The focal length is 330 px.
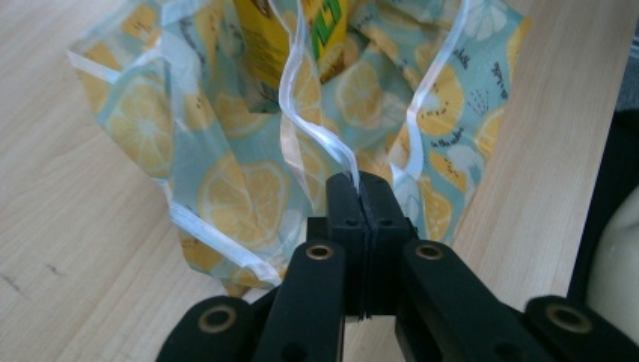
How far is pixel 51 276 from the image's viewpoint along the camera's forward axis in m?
0.216

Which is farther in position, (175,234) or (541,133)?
(541,133)

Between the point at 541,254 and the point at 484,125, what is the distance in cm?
9.9

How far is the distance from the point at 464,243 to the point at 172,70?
20.4cm

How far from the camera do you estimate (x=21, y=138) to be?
25.6 cm

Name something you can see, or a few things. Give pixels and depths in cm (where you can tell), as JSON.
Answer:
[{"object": "carton", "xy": [267, 42], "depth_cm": 20.1}, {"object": "white-edged rim strip", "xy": [321, 136]}]

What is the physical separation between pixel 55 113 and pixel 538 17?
424 mm

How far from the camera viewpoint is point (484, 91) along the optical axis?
0.604ft

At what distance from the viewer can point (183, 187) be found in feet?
0.553

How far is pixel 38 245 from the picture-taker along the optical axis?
0.735 feet

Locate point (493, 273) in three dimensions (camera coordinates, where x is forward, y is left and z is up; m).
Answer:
(0.210, -0.114, -0.060)

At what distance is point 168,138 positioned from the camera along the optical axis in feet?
0.542

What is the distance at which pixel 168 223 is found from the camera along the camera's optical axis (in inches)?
8.96

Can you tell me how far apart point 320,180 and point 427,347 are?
10.7cm

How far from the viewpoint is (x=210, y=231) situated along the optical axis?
0.172 m

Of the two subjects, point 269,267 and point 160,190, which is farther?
point 160,190

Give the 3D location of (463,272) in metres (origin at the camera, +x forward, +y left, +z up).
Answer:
(0.067, -0.030, -0.019)

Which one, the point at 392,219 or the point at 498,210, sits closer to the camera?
the point at 392,219
